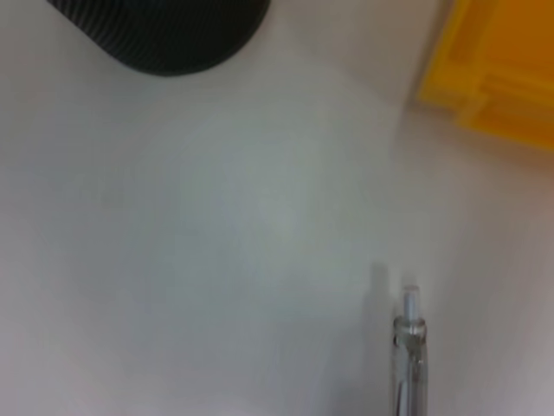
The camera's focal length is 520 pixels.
> how far away is the spot at pixel (262,348) from the camera in this shot
Maybe 19.8 centimetres.
> what is distance of the spot at pixel (419,403) to the camera
Around 18.9 centimetres.
> Tell me the distance between the camera and the spot at pixel (67,272).
I'd say 20.4 centimetres.
> Can you tell how far the spot at pixel (509,291) is from the camera?
About 19.2 centimetres from the camera.
> Tell me the distance between the camera and the spot at pixel (142,305).
20.1 centimetres.
> From this vantage point, how far off is the spot at pixel (466,299)?
I'd say 19.3 centimetres.
> I'm wondering how far the spot at pixel (419,403) is from the spot at pixel (509,291).
5.2 centimetres or so.
